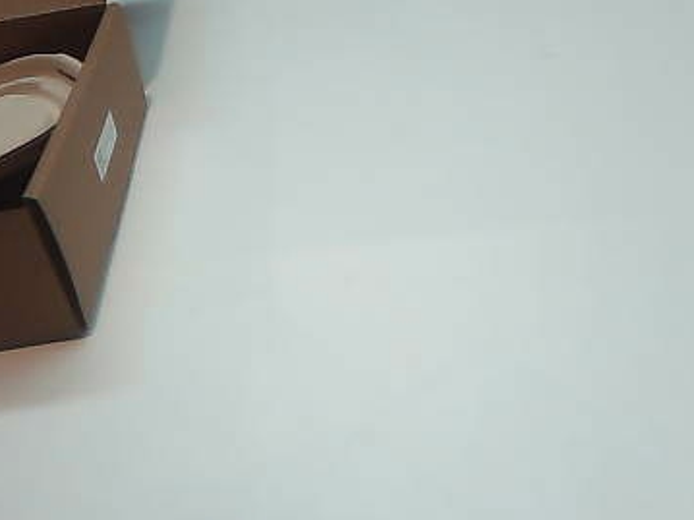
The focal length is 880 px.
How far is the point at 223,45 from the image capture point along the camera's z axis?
20.71 inches

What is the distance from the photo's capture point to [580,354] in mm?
289

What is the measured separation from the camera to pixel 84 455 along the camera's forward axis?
0.286 m

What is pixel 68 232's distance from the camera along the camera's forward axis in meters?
0.320

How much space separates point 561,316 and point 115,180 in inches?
8.08

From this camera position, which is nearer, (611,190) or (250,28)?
(611,190)

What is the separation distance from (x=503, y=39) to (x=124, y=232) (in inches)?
8.99

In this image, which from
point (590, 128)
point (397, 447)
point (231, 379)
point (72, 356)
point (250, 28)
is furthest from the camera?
point (250, 28)

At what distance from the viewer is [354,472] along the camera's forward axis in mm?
265

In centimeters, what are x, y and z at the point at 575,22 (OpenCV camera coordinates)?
(12.2, -12.8, 47.5)

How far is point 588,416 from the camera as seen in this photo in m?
0.269

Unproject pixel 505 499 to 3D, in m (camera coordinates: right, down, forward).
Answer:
(0.044, 0.067, 0.250)

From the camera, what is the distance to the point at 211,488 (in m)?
0.268

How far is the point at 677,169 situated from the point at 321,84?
0.625 ft

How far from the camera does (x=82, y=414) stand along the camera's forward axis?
301 millimetres

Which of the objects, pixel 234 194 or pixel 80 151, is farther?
pixel 234 194

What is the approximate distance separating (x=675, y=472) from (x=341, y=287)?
13.3 centimetres

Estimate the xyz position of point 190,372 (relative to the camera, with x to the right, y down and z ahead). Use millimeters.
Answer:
(-55, 39, 309)

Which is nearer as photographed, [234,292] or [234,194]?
[234,292]

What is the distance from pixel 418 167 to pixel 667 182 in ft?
0.333

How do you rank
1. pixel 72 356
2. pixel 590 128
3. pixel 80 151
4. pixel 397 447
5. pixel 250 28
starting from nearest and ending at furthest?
pixel 397 447 < pixel 72 356 < pixel 80 151 < pixel 590 128 < pixel 250 28

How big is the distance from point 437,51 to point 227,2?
0.177 meters

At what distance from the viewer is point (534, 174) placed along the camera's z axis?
37.0 cm
